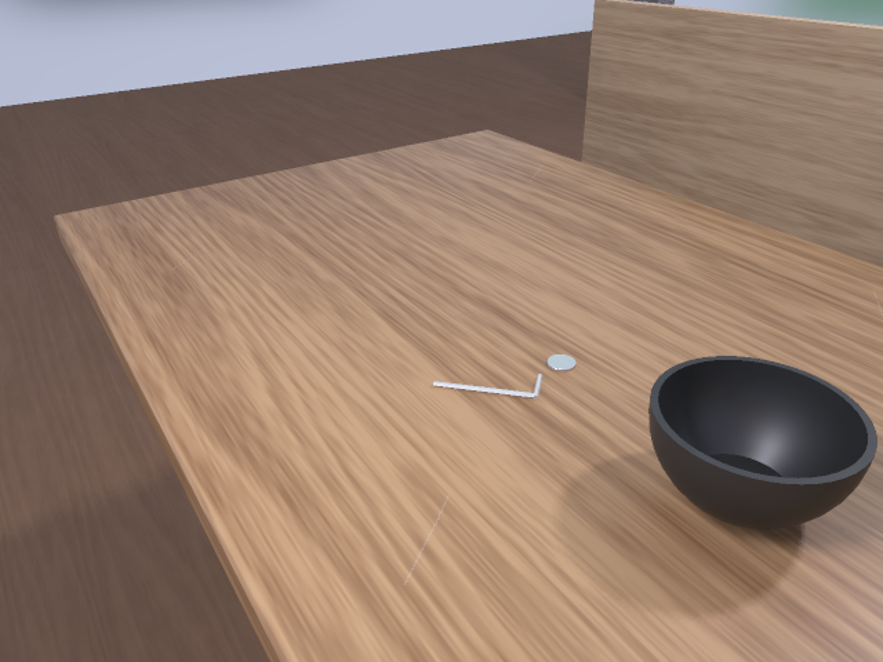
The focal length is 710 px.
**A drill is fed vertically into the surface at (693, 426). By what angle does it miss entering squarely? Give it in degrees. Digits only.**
56

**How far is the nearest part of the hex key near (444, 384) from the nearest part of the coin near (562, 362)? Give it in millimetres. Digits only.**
12

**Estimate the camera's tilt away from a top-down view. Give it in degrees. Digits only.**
60

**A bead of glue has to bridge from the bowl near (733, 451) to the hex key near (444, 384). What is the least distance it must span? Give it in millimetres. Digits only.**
83

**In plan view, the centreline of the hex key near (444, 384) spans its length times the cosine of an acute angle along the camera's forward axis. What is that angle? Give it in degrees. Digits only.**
76

